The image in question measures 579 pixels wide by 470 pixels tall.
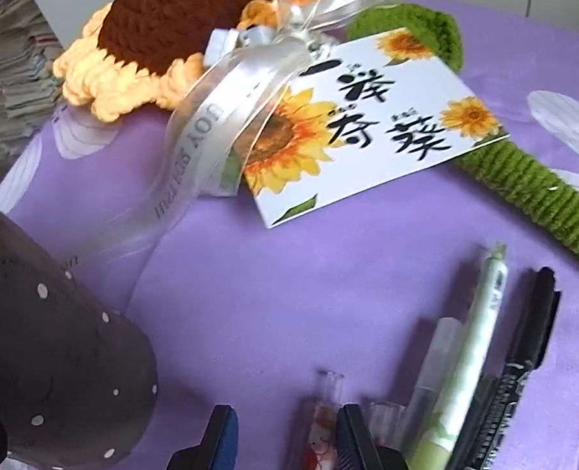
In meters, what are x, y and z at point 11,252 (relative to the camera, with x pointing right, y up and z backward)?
(-0.065, -0.001, -0.077)

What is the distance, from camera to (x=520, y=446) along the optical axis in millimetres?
105

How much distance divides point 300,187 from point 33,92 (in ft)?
3.533

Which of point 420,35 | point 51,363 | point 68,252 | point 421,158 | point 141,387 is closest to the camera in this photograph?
point 51,363

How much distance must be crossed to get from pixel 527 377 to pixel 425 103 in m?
0.117

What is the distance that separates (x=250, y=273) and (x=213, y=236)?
27mm

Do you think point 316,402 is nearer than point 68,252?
Yes

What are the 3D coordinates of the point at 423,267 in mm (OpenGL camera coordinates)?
(52, -12, -150)

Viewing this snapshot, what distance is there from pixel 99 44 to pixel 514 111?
0.866 feet

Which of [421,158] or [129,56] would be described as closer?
[421,158]

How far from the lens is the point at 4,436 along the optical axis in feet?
0.224

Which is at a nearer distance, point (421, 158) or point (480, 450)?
point (480, 450)

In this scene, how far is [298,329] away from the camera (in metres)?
0.144

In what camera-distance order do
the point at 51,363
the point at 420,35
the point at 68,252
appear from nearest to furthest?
the point at 51,363 → the point at 68,252 → the point at 420,35

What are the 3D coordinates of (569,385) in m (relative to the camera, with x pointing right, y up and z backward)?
(0.105, -0.050, -0.113)

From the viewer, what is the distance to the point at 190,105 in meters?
0.149

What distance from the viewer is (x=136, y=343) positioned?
133mm

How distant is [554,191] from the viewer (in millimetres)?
134

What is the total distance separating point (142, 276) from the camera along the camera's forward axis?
0.559 feet

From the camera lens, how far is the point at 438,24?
21.7 centimetres

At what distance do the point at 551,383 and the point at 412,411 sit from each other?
0.058 meters

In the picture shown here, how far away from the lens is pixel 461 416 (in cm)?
10.1

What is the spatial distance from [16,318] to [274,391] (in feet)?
0.296
